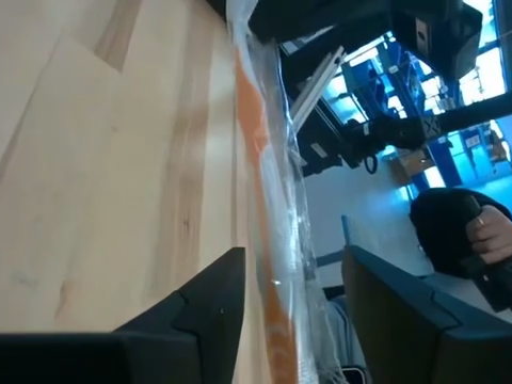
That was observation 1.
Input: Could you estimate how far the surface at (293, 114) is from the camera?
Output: 0.48 m, roughly.
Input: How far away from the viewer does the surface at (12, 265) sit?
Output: 0.15 m or so.
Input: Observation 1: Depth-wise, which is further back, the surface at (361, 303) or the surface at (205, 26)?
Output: The surface at (205, 26) sits farther back.
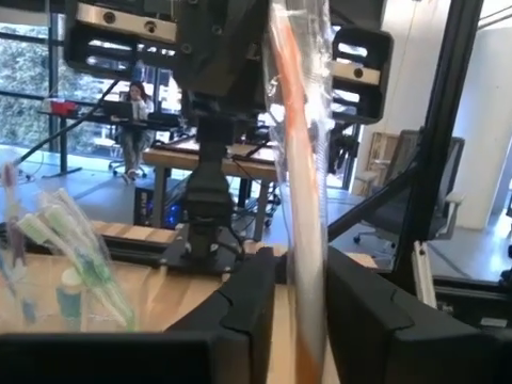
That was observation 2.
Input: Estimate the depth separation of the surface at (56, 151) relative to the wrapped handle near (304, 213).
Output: About 4.44 m.
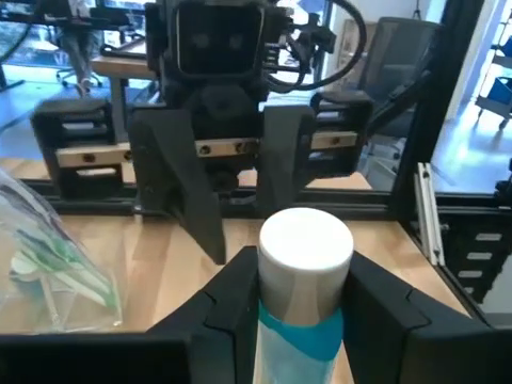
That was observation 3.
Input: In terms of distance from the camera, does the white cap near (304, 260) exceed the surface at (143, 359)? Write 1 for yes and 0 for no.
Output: 1
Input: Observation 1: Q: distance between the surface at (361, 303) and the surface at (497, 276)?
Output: ~0.45 m
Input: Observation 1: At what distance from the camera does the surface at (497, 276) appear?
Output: Estimated at 0.43 m.
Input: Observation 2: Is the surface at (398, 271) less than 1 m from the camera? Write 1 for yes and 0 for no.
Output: 1
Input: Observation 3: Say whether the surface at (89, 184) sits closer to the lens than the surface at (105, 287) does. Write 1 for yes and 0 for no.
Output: 1
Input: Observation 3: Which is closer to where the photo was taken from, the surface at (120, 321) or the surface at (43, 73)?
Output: That would be the surface at (120, 321).
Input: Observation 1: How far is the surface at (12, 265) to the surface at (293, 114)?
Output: It's about 0.39 m.
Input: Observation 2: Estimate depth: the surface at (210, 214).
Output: Somewhere near 0.58 m.
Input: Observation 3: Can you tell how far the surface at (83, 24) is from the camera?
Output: About 3.54 m from the camera.
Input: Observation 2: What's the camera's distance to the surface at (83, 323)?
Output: That's 0.41 m.
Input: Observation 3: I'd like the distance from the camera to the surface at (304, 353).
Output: The camera is 0.09 m from the surface at (304, 353).
